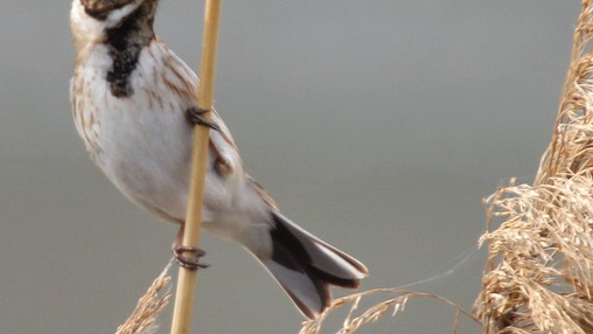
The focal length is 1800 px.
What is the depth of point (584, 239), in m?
0.462
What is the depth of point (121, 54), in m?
0.612
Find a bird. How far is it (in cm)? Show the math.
Location: (159, 137)
Opposite edges: (71, 4), (316, 315)
Apparent size = √((316 − 71)² + (315 − 4)²) = 396 px
Real size ≈ 13.5 cm
Distance from the camera = focal length × real size ÷ apparent size = 1800 × 13.5 ÷ 396 = 61.4 cm
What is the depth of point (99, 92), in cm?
62.1
